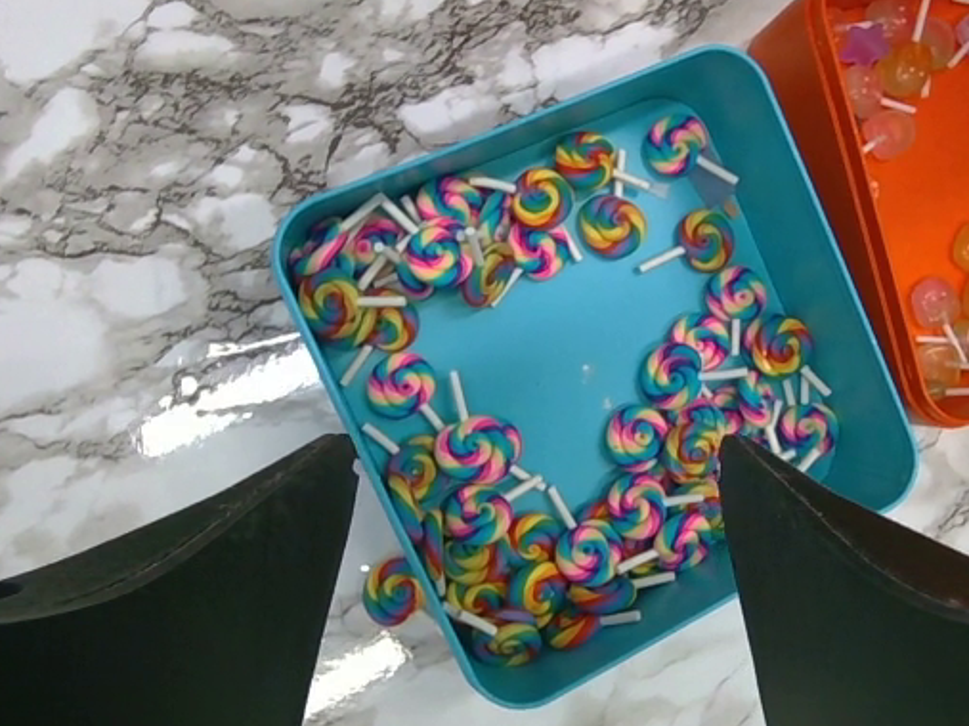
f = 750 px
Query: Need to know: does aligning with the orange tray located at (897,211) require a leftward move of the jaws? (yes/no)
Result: No.
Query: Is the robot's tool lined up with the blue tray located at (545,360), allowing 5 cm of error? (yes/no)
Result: No.
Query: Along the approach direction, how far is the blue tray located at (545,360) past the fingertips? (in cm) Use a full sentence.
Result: The approach depth from the fingertips to the blue tray located at (545,360) is about 11.3 cm.
